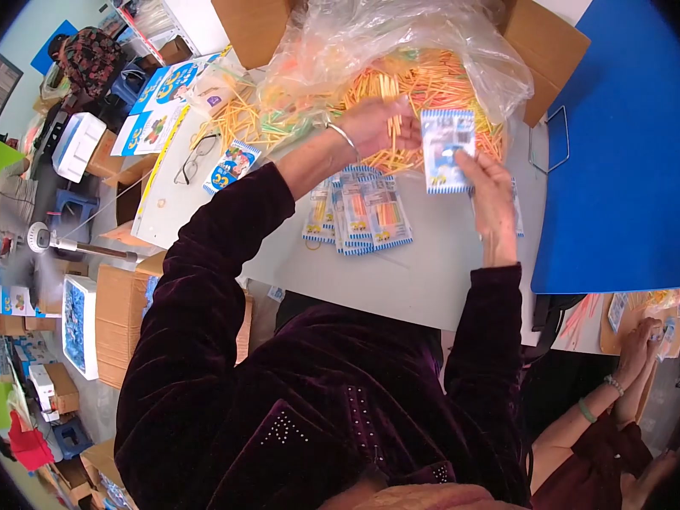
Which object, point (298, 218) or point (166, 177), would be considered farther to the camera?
point (166, 177)

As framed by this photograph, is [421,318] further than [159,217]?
No

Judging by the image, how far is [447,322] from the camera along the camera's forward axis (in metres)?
0.36

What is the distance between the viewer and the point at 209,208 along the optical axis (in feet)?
0.89

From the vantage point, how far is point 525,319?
13.46 inches

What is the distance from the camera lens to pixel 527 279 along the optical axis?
0.35 metres

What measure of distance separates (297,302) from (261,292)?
0.55 metres

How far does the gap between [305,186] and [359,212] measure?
89mm

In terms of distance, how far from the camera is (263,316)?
106.3 cm

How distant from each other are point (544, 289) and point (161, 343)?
0.52m

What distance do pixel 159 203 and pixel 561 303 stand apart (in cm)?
80.7

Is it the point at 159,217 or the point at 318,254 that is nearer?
the point at 318,254

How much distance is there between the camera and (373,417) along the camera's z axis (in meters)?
0.20

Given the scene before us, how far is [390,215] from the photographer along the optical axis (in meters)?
0.36

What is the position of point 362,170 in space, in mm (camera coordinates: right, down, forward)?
(33, -125, 368)

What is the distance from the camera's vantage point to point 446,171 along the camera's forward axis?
297mm

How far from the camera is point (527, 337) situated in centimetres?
33.7

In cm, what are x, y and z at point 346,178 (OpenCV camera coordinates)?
(0.8, -10.7, 35.6)

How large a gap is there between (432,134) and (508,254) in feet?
0.56

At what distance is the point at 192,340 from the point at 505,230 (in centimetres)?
34.9

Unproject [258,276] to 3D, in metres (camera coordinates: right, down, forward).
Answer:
(-0.128, 0.034, 0.395)
